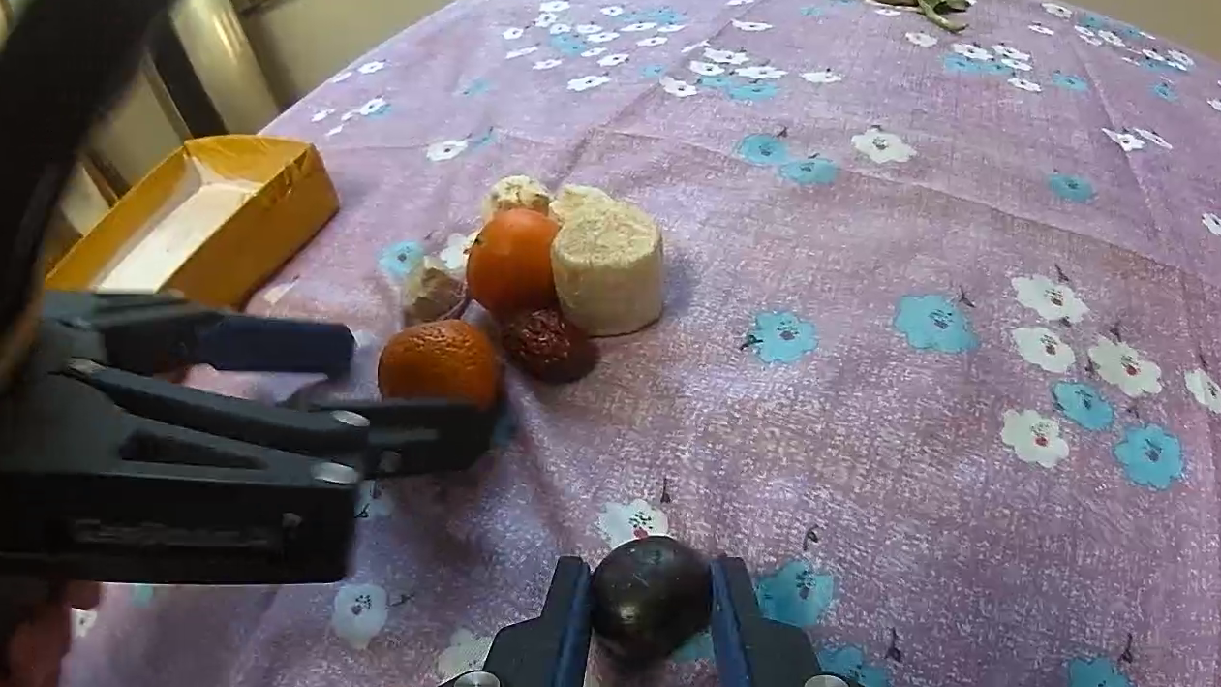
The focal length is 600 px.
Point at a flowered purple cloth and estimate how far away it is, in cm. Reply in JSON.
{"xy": [968, 371], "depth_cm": 15.0}
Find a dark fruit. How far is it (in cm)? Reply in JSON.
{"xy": [651, 589], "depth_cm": 11.4}
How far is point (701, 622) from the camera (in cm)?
11.8
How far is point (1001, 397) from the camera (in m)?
0.144
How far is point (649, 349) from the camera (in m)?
0.173
